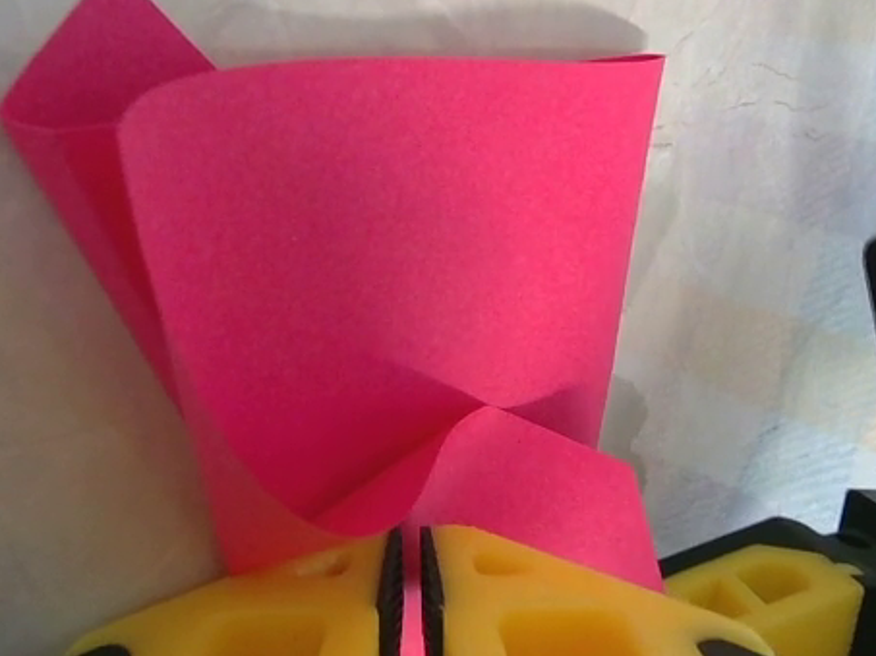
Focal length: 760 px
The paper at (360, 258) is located 4.1 cm from the end effector's fingertips.
